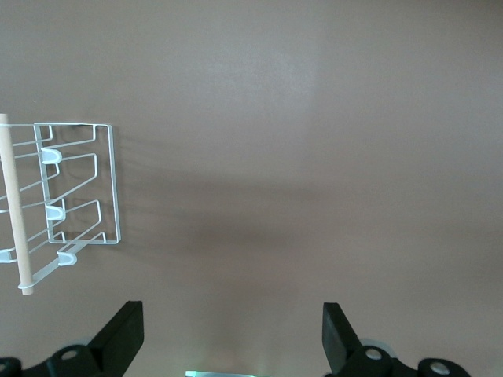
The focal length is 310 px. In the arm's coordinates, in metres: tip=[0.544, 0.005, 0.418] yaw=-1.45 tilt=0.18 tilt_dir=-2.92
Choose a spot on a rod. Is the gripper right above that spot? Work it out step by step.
Rod: pixel (5, 141)
Spot straight below the gripper: (244, 167)
Offset right in the image ≈ -0.295 m
Offset up in the image ≈ 0.070 m
Image right, in the arm's axes = (cos(yaw), sin(yaw)) = (cos(-1.45), sin(-1.45)) = (0.121, -0.993)
Image up, in the arm's axes = (-sin(yaw), cos(yaw)) = (0.993, 0.121)
Move = offset right × image right + offset up × image up = -0.295 × (0.121, -0.993) + 0.070 × (0.993, 0.121) = (0.034, 0.301) m
Target = tip + move = (0.544, 0.005) + (0.034, 0.301) = (0.578, 0.306) m
Distance to move = √(0.034² + 0.301²) = 0.303 m
Lined up (within 0.02 m)? 0.303 ≥ 0.02, so no
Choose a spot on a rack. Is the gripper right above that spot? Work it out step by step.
Rack: pixel (56, 157)
Spot straight below the gripper: (244, 167)
Offset right in the image ≈ -0.248 m
Offset up in the image ≈ 0.046 m
Image right, in the arm's axes = (cos(yaw), sin(yaw)) = (cos(-1.45), sin(-1.45)) = (0.121, -0.993)
Image up, in the arm's axes = (-sin(yaw), cos(yaw)) = (0.993, 0.121)
Move = offset right × image right + offset up × image up = -0.248 × (0.121, -0.993) + 0.046 × (0.993, 0.121) = (0.016, 0.252) m
Target = tip + move = (0.544, 0.005) + (0.016, 0.252) = (0.560, 0.257) m
Distance to move = √(0.016² + 0.252²) = 0.253 m
Lined up (within 0.02 m)? 0.253 ≥ 0.02, so no
